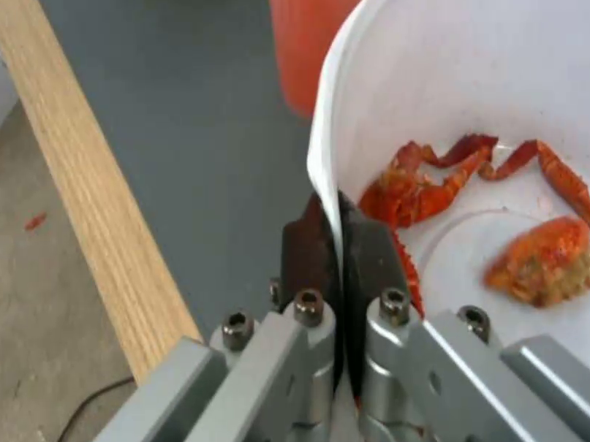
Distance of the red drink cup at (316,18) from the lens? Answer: 17.4 centimetres
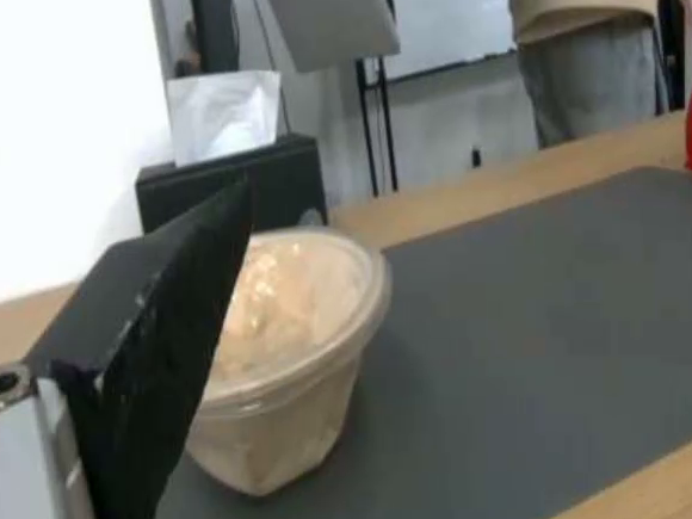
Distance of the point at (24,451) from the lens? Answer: 7.3 centimetres
